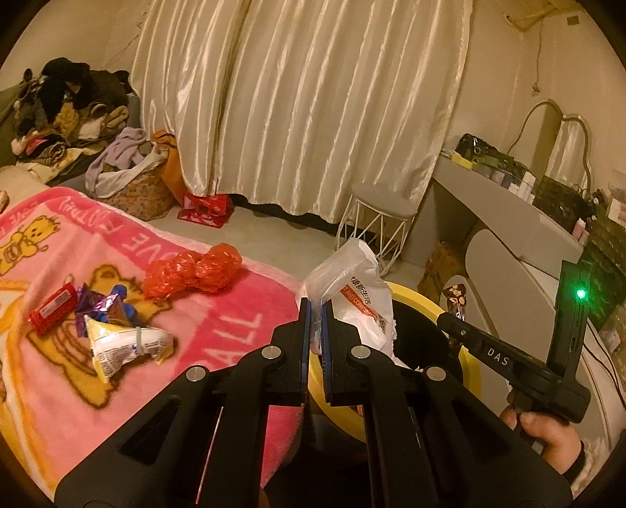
**Question:** Which has the larger distance to the camera, the spot at pixel column 155, row 169 or the spot at pixel column 457, row 244?
**Answer:** the spot at pixel column 457, row 244

**Question:** Tell me the distance from the camera to the spot at pixel column 120, row 297.
**Answer:** 229 mm

**Question:** What is the direct line distance between the spot at pixel column 457, row 244 and the spot at pixel column 197, row 201?
**Answer:** 1634 mm

**Question:** Give the depth of the spot at pixel column 197, row 201 relative to the camera.
**Answer:** 1365 mm

**Question:** Which of the spot at pixel column 391, row 83 and the spot at pixel column 168, row 197 is the camera farther from?
**Answer:** the spot at pixel column 168, row 197

**Question:** How far back from the lens is the spot at pixel column 164, row 159?
**Answer:** 1141 mm

